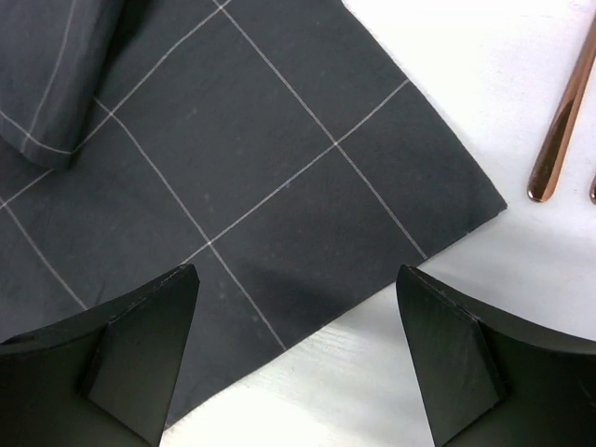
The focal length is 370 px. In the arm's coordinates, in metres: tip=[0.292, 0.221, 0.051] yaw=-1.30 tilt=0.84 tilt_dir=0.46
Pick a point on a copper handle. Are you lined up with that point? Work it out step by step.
Copper handle: at (562, 126)
Spot straight below the gripper: (314, 258)
Gap right in the picture: about 0.118 m
Gap up in the picture: about 0.065 m
Picture right, in the arm's axes = (cos(yaw), sin(yaw)) = (cos(-1.30), sin(-1.30)) = (0.267, -0.964)
Picture up, in the arm's axes = (-sin(yaw), cos(yaw)) = (0.964, 0.267)
Move = gap right * picture right + gap up * picture up = 0.118 * (0.267, -0.964) + 0.065 * (0.964, 0.267) = (0.094, -0.096) m
New position = tip + move = (0.292, 0.221) + (0.094, -0.096) = (0.386, 0.125) m
Distance to move = sqrt(0.094^2 + (-0.096)^2) = 0.134 m
Lined up (within 0.02 m)? 0.134 >= 0.02, so no
